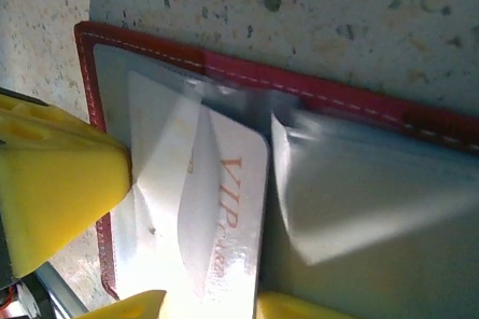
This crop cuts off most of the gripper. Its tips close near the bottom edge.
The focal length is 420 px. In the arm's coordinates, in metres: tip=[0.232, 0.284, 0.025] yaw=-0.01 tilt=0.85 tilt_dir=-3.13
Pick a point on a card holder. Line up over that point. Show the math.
Card holder: pixel (309, 91)
Going straight down, the gripper lands at: (235, 292)
Error right in the picture ≈ 0.010 m
Error up in the picture ≈ 0.050 m
Picture right, in the arm's axes = (cos(yaw), sin(yaw)) = (cos(-0.01), sin(-0.01)) = (1.000, -0.010)
Picture up, in the arm's axes = (-sin(yaw), cos(yaw)) = (0.010, 1.000)
Move = error right · picture right + error up · picture up = 0.010 · (1.000, -0.010) + 0.050 · (0.010, 1.000) = (0.011, 0.050) m
New position = tip + move = (0.232, 0.284) + (0.011, 0.050) = (0.243, 0.334) m
Length of the move = √(0.011² + 0.050²) = 0.051 m
Lined up already (within 0.02 m)? 0.051 ≥ 0.02, so no
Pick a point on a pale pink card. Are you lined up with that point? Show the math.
Pale pink card: pixel (223, 204)
Going straight down, the gripper lands at: (235, 292)
Error right in the picture ≈ -0.005 m
Error up in the picture ≈ 0.022 m
Picture right, in the arm's axes = (cos(yaw), sin(yaw)) = (cos(-0.01), sin(-0.01)) = (1.000, -0.010)
Picture up, in the arm's axes = (-sin(yaw), cos(yaw)) = (0.010, 1.000)
Move = error right · picture right + error up · picture up = -0.005 · (1.000, -0.010) + 0.022 · (0.010, 1.000) = (-0.005, 0.022) m
New position = tip + move = (0.232, 0.284) + (-0.005, 0.022) = (0.227, 0.306) m
Length of the move = √((-0.005)² + 0.022²) = 0.023 m
Lined up (within 0.02 m)? 0.023 ≥ 0.02, so no
